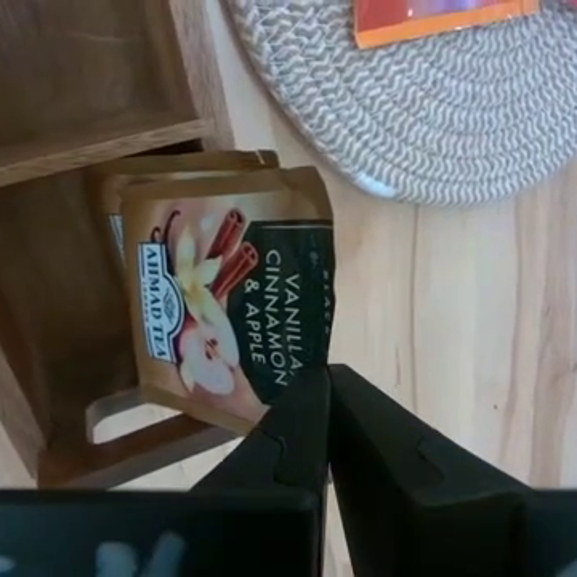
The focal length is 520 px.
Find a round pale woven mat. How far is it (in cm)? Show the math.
Location: (467, 96)
Edges: (443, 34), (443, 204)
Span in pixels = 204 − 34 = 170 px
True span ≈ 6.2 cm
Distance from the camera = focal length × true span ÷ span in pixels = 520 × 6.2 ÷ 170 = 19.0 cm
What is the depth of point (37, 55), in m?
0.15
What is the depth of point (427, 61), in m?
0.19
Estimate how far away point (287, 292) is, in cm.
11.3
